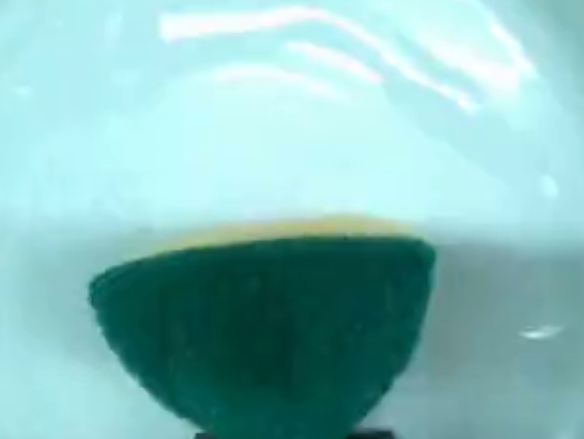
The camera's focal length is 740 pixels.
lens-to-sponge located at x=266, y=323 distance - 13 cm
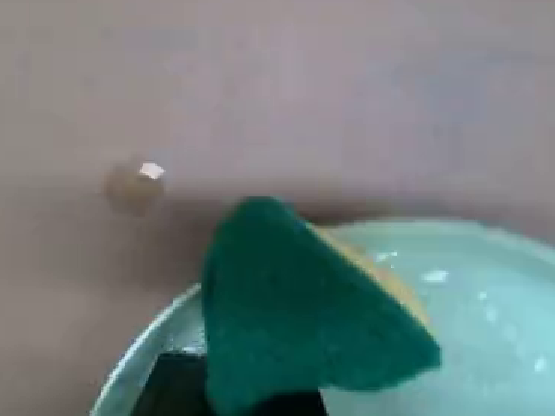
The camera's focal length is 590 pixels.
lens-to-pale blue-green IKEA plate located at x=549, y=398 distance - 17 cm
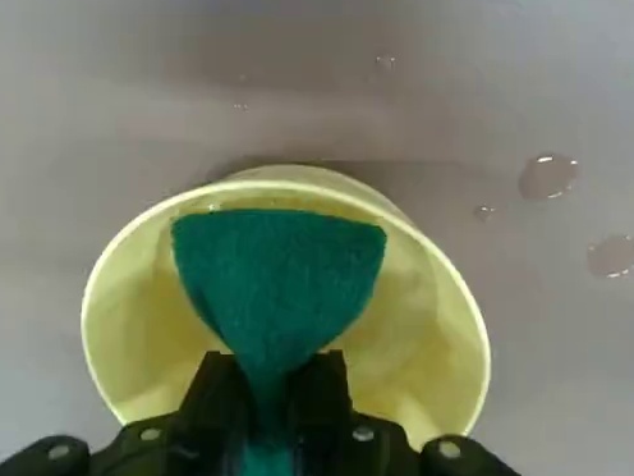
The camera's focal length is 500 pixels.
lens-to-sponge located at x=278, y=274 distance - 13 cm
